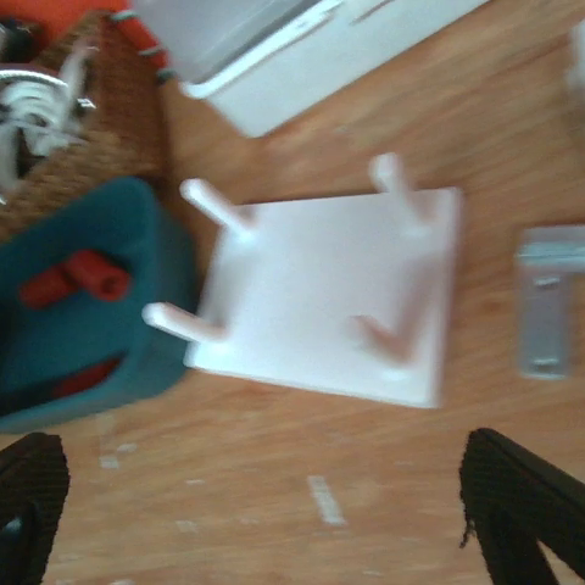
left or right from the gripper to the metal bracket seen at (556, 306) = right
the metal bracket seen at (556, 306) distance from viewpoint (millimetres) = 220
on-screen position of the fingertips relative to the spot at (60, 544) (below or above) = above
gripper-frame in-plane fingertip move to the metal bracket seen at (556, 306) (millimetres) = 136 right, 34 down
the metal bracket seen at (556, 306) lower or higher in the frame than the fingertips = higher
